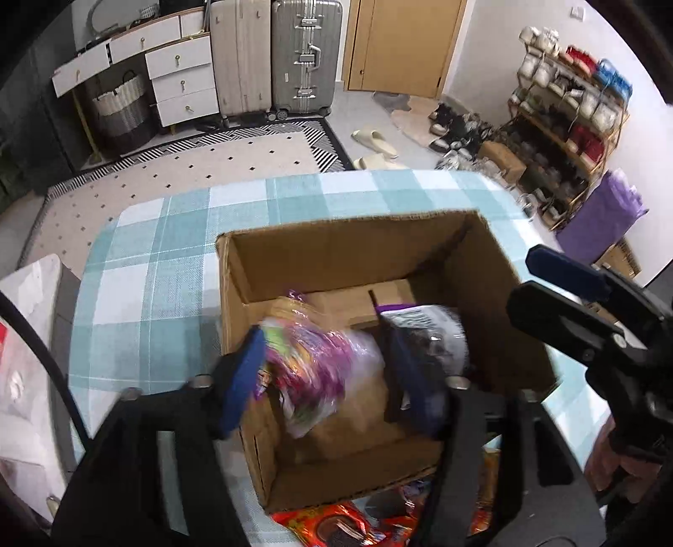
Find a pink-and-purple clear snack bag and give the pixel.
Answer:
(320, 370)

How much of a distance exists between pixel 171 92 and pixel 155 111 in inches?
11.47

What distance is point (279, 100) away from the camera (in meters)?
1.430

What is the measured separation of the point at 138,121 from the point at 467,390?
202.1 cm

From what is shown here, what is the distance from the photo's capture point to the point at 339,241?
21.6cm

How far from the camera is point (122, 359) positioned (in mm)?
215

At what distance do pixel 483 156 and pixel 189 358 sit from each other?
6.166 ft

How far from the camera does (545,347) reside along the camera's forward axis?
14.7 centimetres

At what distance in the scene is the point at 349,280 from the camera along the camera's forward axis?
0.874ft

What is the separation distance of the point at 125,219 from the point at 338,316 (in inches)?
14.77

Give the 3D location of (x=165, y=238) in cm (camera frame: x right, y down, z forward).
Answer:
(-23.4, -3.8, 31.3)

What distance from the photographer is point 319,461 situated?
0.611 ft

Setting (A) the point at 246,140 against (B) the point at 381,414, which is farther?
(A) the point at 246,140

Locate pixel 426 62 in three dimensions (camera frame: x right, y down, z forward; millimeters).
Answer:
(931, -1972, 1810)

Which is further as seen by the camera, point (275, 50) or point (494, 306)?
point (275, 50)

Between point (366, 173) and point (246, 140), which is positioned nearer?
point (366, 173)

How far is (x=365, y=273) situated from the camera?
0.265 m

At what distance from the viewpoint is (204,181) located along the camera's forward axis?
1177 mm
